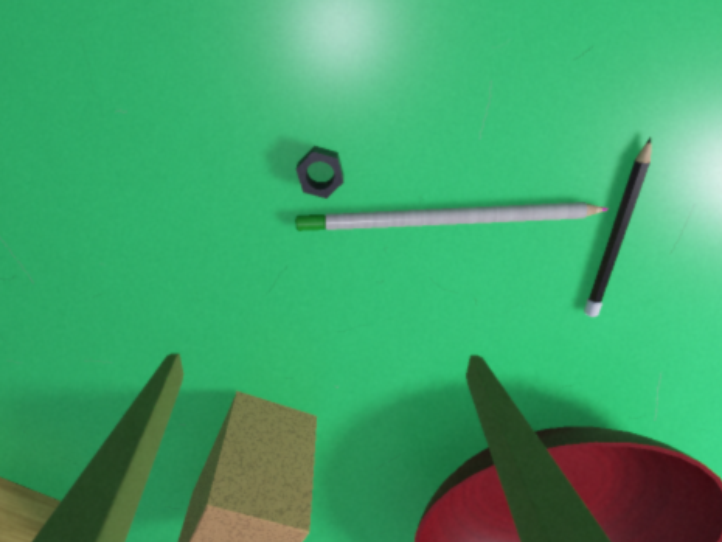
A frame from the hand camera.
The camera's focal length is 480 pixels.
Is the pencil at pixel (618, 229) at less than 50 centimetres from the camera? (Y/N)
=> Y
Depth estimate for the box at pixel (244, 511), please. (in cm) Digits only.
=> 23.1
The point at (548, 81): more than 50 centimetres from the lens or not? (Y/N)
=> N
